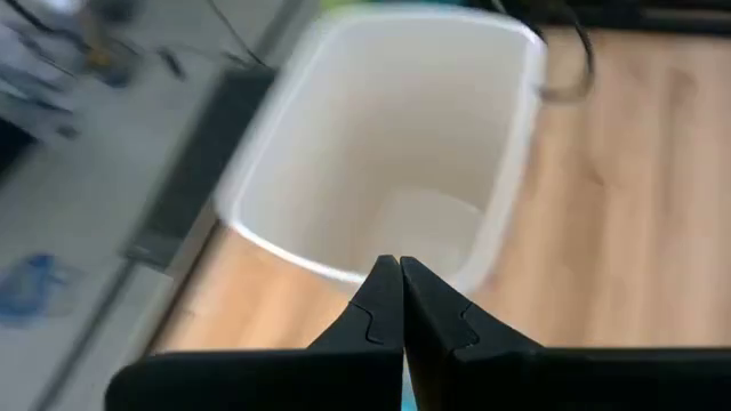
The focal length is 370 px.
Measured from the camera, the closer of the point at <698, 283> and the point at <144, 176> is the point at <698, 283>.
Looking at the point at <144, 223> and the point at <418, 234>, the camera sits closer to the point at <418, 234>.
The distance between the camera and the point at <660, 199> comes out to 48.3 cm.
